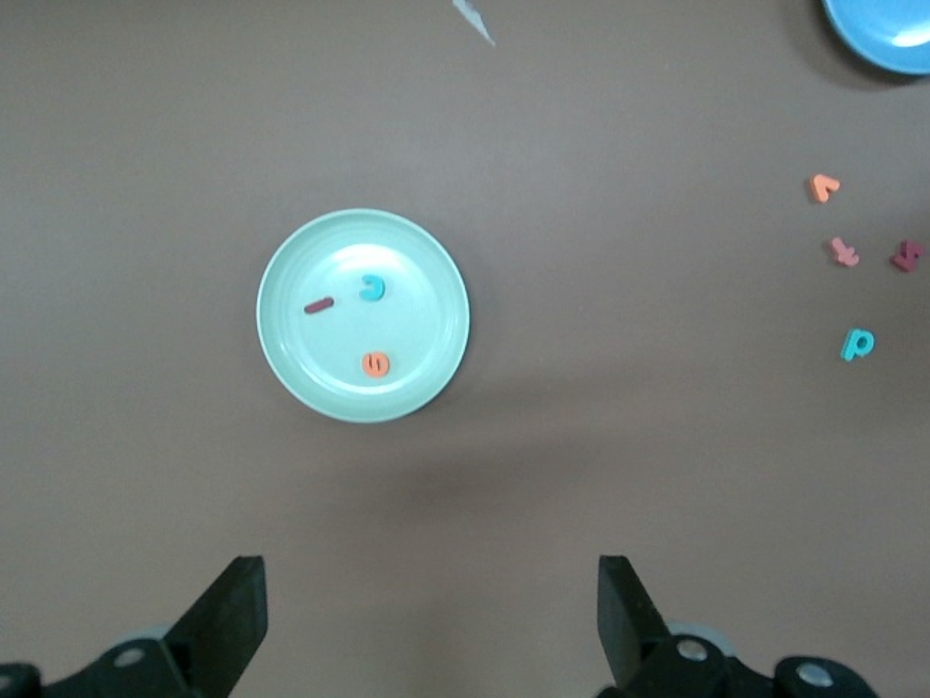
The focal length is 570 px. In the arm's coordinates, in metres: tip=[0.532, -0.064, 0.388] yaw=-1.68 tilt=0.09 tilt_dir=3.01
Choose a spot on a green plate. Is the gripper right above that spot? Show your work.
Green plate: at (420, 246)
Going straight down, the gripper lands at: (459, 349)
Offset right in the image ≈ -0.034 m
Offset up in the image ≈ 0.097 m
Image right, in the arm's axes = (cos(yaw), sin(yaw)) = (cos(-1.68), sin(-1.68)) = (-0.109, -0.994)
Image up, in the arm's axes = (-sin(yaw), cos(yaw)) = (0.994, -0.109)
Move = offset right × image right + offset up × image up = -0.034 × (-0.109, -0.994) + 0.097 × (0.994, -0.109) = (0.100, 0.023) m
Goal = tip + move = (0.532, -0.064) + (0.100, 0.023) = (0.632, -0.041) m
Distance to move = √(0.100² + 0.023²) = 0.103 m
Lined up (within 0.02 m)? 0.103 ≥ 0.02, so no
